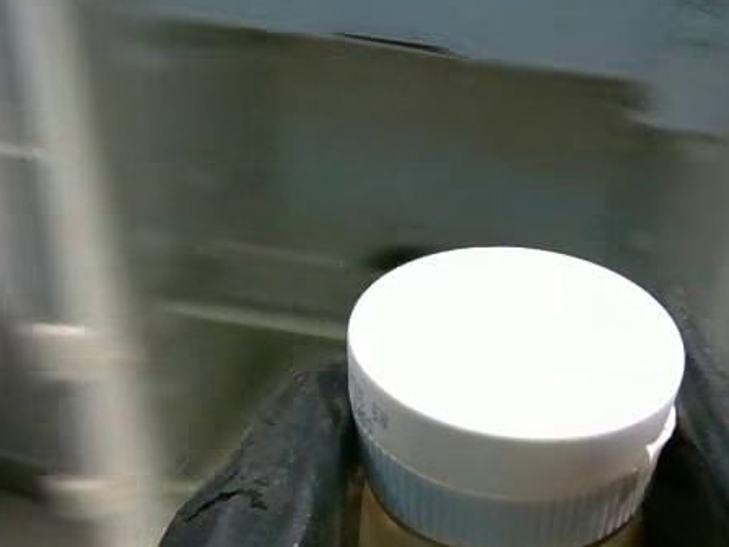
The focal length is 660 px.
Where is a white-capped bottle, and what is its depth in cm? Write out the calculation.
Pixel: (516, 373)
Edge pixels: (367, 494), (645, 490)
Span in the image = √((645 - 367)² + (494 - 490)²) = 278 px
Real span ≈ 3.1 cm
Distance = focal length · real span / span in the image = 660 · 3.1 / 278 = 7.4 cm
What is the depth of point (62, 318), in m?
0.421
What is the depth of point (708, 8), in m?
0.361
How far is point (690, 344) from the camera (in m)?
0.080
